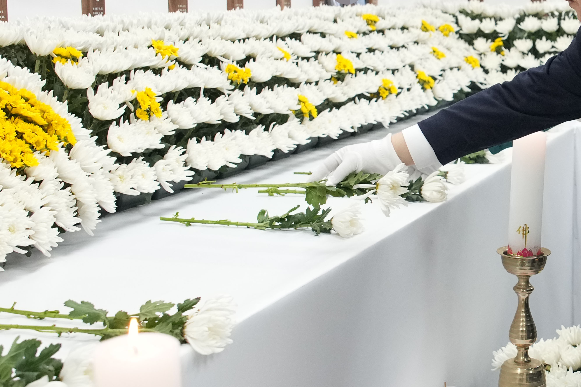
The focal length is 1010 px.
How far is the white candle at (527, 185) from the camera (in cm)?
177.7
